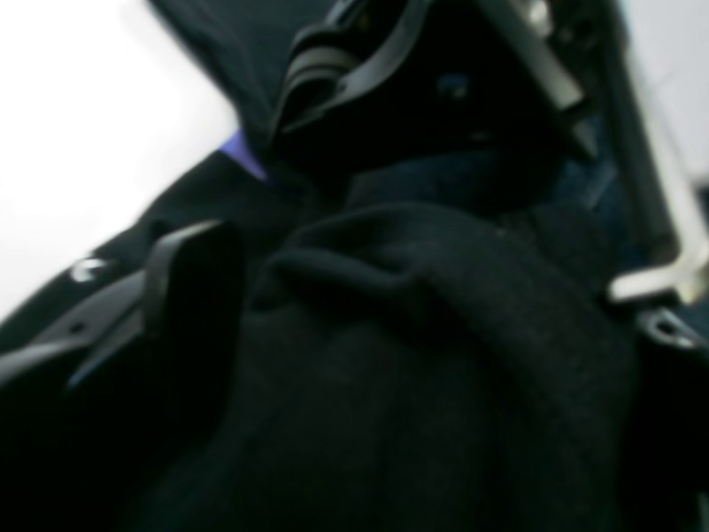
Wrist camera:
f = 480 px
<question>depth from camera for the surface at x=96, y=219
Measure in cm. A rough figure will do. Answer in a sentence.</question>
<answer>Along the camera's viewing axis, the surface at x=96, y=219 is 16 centimetres out.</answer>
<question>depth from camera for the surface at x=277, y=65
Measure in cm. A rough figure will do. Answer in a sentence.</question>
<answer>Along the camera's viewing axis, the surface at x=277, y=65 is 18 centimetres out.</answer>
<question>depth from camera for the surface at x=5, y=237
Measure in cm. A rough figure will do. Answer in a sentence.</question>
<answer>Along the camera's viewing axis, the surface at x=5, y=237 is 16 centimetres out.</answer>
